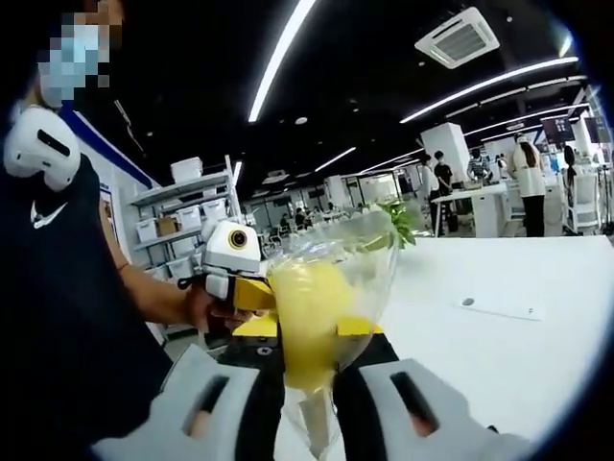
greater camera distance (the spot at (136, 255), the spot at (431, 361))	spot at (136, 255)
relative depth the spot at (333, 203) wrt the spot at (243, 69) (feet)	13.1
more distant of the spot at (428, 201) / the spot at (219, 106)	spot at (428, 201)
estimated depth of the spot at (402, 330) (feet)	1.4
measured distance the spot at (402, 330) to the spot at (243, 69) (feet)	8.5
